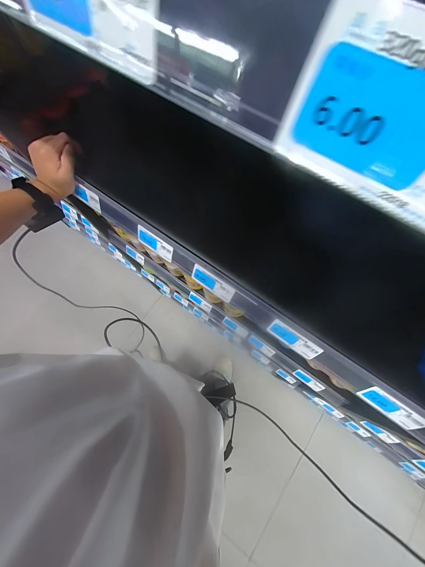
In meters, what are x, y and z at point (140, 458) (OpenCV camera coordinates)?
(-0.064, 0.155, 0.191)

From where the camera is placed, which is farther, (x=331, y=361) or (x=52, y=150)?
(x=52, y=150)

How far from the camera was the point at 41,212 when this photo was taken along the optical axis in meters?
0.421

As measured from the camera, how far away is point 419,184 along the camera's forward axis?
2.54 inches

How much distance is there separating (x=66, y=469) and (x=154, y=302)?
135.6 centimetres

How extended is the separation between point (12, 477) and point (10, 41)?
0.504 metres

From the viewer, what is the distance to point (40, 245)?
73.26 inches

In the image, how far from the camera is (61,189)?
0.420 metres

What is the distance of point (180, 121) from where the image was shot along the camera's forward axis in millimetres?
274

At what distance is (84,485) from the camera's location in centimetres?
14.6

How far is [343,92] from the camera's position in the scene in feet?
0.201

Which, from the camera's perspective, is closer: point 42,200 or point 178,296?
point 42,200

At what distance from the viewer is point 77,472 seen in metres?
0.150

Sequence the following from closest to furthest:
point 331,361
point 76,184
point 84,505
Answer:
point 84,505
point 331,361
point 76,184

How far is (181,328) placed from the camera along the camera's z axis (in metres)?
1.443

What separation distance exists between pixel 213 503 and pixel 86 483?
22.5 cm

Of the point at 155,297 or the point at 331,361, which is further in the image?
the point at 155,297

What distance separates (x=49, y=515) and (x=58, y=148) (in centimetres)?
48.4

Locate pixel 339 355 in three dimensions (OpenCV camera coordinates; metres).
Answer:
(0.180, 0.101, 0.306)

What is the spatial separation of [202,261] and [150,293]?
1190 mm

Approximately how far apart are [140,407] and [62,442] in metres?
0.099

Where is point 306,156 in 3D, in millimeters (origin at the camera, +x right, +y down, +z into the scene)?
(33, -44, 75)

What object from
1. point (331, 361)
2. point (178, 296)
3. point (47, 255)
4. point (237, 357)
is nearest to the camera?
point (331, 361)
